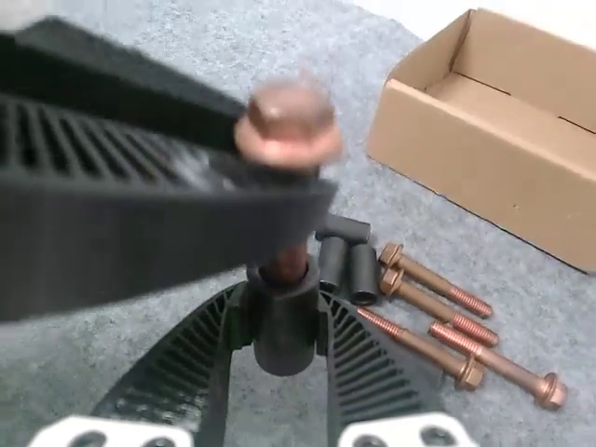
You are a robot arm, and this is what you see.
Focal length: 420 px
Question: Let me know the depth of the spot at column 564, row 78. Measure in cm. A rough figure will do. Format: JSON
Answer: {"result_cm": 39}

Question: Estimate the distance that separates the spot at column 204, row 423 and the short black cylindrical sleeve near column 282, row 339. Measure in cm. A rough figure will do. Format: JSON
Answer: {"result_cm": 4}

Question: depth of the spot at column 333, row 92
Measure in cm. A rough figure will do. Format: JSON
Answer: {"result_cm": 39}

Question: Is the spot at column 204, row 423 nearer the camera than the short black cylindrical sleeve near column 282, row 339 is? Format: JSON
Answer: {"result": true}

Question: How much distance lies between the spot at column 169, row 338 and the spot at column 333, row 92, point to point in cm? A rough figure will do. Format: JSON
Answer: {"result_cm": 34}

